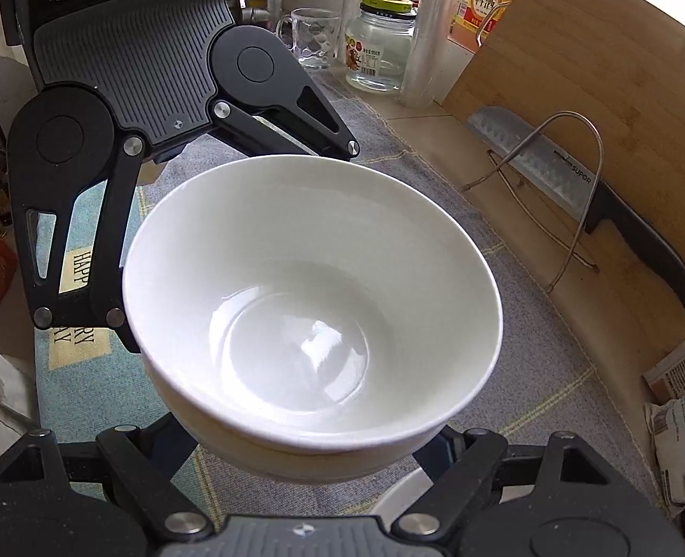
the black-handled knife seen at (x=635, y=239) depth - 26 cm
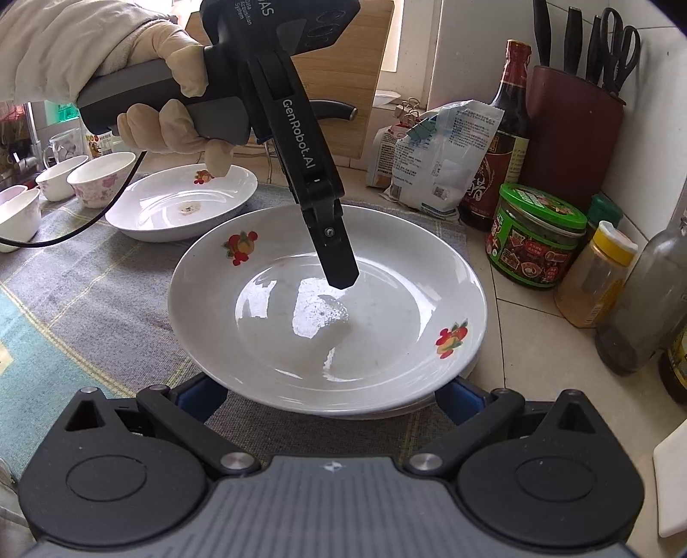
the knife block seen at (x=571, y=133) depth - 26 cm
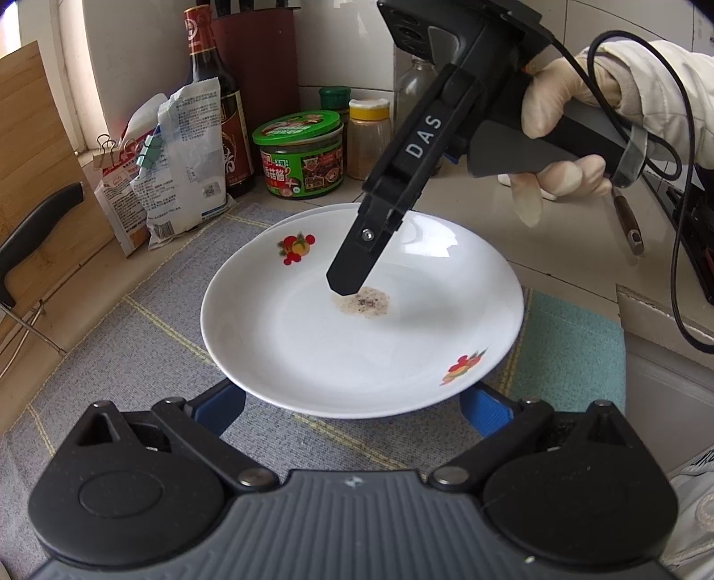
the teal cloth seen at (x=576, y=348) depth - 21 cm
